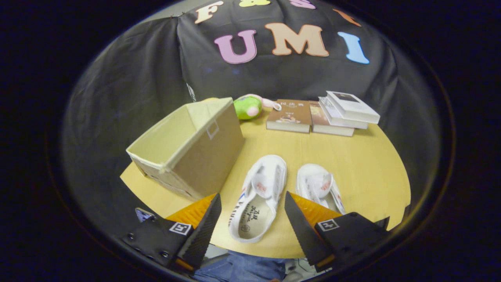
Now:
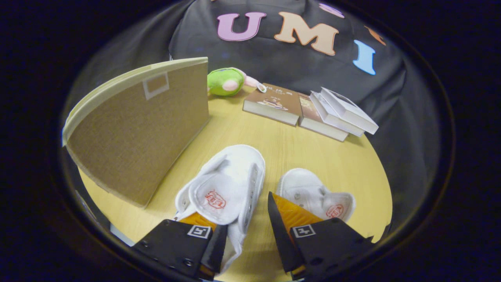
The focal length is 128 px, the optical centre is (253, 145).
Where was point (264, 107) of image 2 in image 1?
[282, 124]
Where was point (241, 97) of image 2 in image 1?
[263, 117]
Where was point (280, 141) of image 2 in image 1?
[298, 147]
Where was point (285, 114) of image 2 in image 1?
[299, 126]
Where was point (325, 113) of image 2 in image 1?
[330, 117]
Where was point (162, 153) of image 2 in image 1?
[221, 168]
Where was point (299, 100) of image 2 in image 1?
[309, 109]
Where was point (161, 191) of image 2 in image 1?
[223, 191]
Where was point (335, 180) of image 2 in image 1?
[344, 169]
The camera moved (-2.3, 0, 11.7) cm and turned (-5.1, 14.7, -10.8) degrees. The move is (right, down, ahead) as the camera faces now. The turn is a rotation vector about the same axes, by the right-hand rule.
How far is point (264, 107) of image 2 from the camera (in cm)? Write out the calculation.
Same point in image 1: (282, 124)
Lens distortion: too large to triangulate
Estimated depth: about 33.7 cm
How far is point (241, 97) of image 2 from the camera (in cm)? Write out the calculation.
Same point in image 1: (263, 117)
Lens distortion: too large to triangulate
Estimated depth: about 42.9 cm
